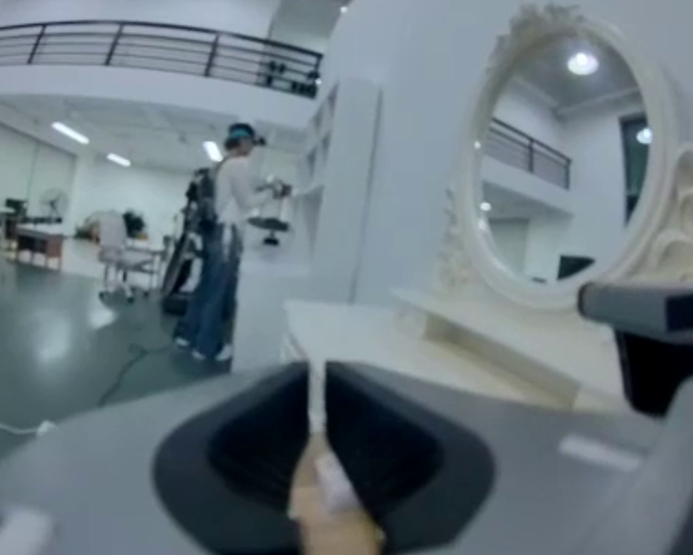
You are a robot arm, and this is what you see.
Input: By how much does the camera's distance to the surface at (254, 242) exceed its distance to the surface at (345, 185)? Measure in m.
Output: 1.13
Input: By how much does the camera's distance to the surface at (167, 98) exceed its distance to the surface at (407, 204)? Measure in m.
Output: 1.38
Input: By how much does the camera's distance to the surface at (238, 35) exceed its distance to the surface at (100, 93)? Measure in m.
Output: 0.52
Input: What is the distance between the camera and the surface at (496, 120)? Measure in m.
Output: 0.64
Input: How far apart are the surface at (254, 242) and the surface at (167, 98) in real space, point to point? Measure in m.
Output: 2.25
